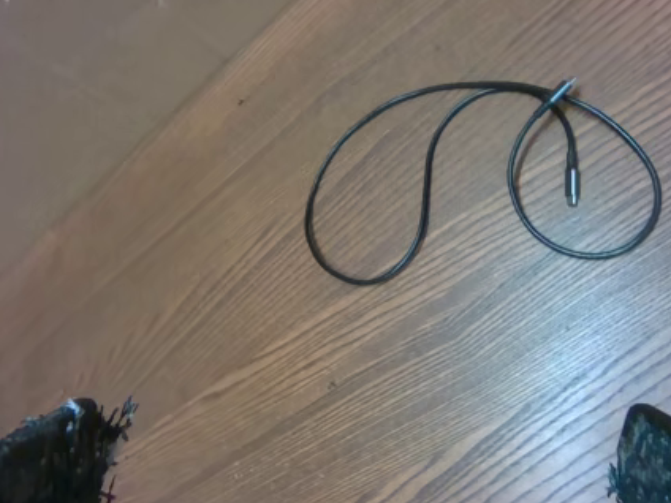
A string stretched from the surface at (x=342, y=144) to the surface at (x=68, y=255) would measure 0.459 m.
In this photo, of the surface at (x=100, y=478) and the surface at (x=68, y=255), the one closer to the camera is the surface at (x=100, y=478).
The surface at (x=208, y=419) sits 0.543 m from the camera.
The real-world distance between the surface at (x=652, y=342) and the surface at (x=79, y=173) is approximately 0.726 m.
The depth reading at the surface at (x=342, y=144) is 0.539 m.
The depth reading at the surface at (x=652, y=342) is 0.345 m.
